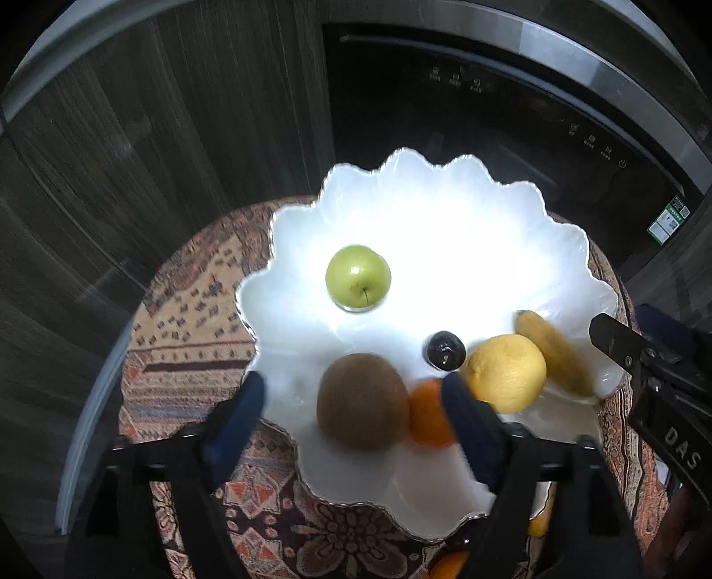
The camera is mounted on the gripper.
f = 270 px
Would it be wrong to deny that the green apple is to the left of the small yellow fruit at column 505, row 373, from the camera's perspective?
yes
Turning the photo upside down by spinning it 180 degrees, on which side would the white scalloped bowl at column 473, row 250 appear, right or left?
left
Would the white scalloped bowl at column 473, row 250 be cut away before the middle if you cropped the photo bit by bit from its left side?
no
When the wrist drifts left in the image from above the small yellow fruit at column 505, row 373, is it going away from or toward the green apple?
toward
